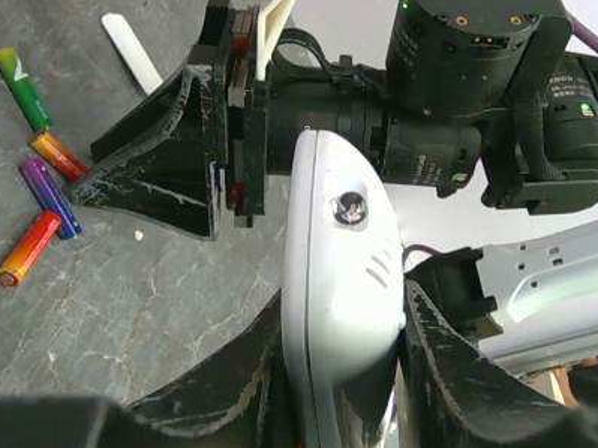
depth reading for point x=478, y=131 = 276 millimeters.
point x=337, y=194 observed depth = 96 millimeters.
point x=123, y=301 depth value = 335 millimeters.
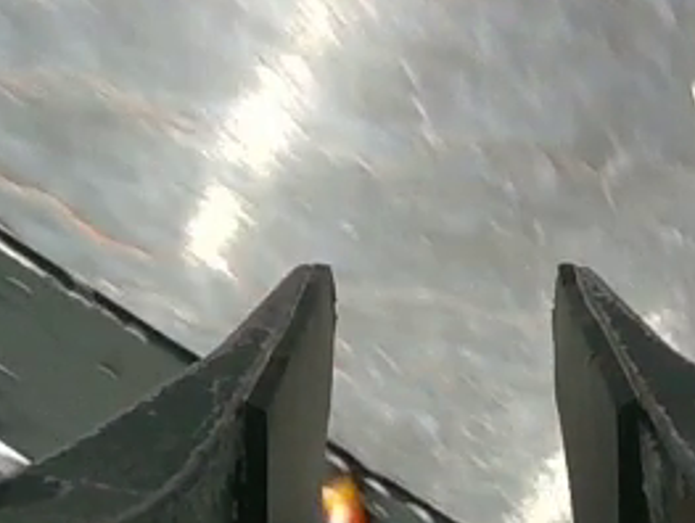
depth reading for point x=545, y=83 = 283 millimeters.
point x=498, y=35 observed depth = 283 millimeters.
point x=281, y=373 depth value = 105 millimeters.
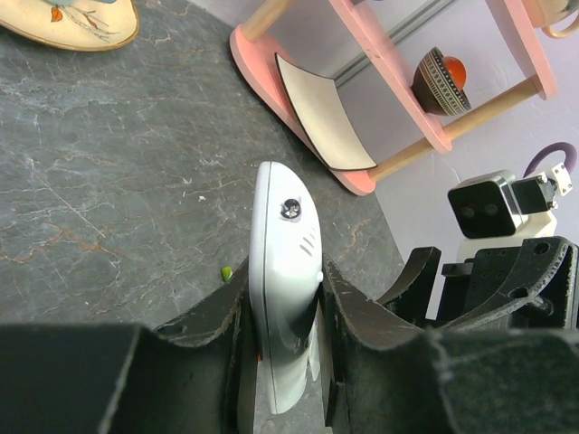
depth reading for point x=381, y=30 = 607 millimeters.
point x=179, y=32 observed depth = 498 millimeters.
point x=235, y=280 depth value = 113 millimeters.
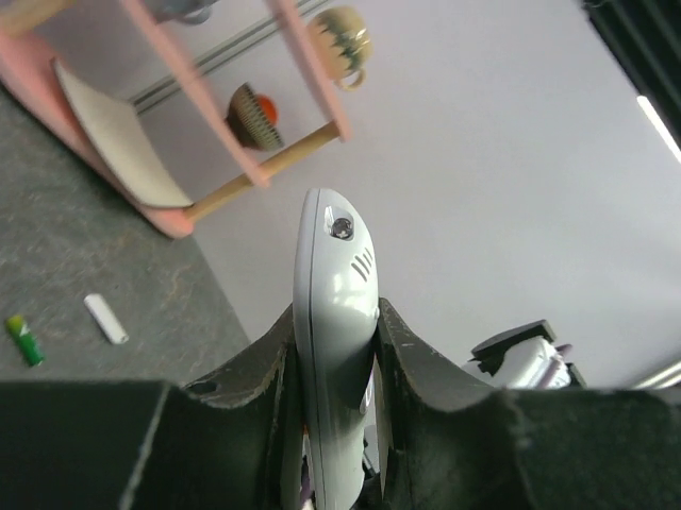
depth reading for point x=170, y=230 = 692 millimeters.
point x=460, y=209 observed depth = 851 millimeters.
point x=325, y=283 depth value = 95 millimeters.
